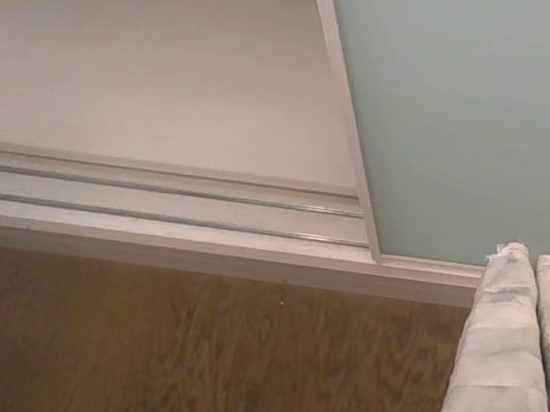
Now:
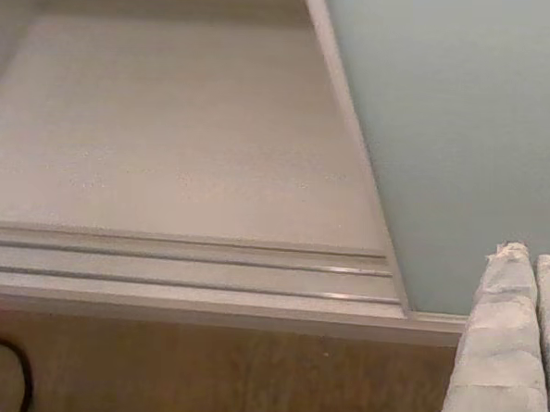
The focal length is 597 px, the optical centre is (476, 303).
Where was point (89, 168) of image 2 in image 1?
[20, 80]
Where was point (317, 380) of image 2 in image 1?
[269, 331]
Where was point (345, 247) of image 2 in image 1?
[310, 182]
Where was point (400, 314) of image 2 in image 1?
[369, 258]
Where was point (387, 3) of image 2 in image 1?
out of view
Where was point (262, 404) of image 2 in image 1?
[204, 354]
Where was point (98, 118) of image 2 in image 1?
[37, 27]
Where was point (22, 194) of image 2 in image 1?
out of view
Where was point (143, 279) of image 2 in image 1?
[73, 204]
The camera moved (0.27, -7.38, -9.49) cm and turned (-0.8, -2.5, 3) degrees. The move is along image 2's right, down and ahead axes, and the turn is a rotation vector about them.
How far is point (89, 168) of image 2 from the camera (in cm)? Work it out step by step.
In image 1: (20, 80)
Lens distortion: too large to triangulate
Depth by eye ≈ 91.8 cm
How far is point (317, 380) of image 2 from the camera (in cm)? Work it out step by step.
In image 1: (269, 331)
Lens distortion: small
With the camera's turn undone = (269, 331) rotated by (0.8, 2.5, -3) degrees = (299, 332)
Shift in y = 332 − 380 = -48 px
Pixels from centre = 332 − 303 = 29 px
Depth = (focal length × move down − pixels from centre × move ahead) ÷ shift = (597 × (-7.38) − 29 × (-9.49)) ÷ (-48) = (-4405.86 − (-275.21)) ÷ (-48) = -4130.65 ÷ (-48) = 86.1 cm
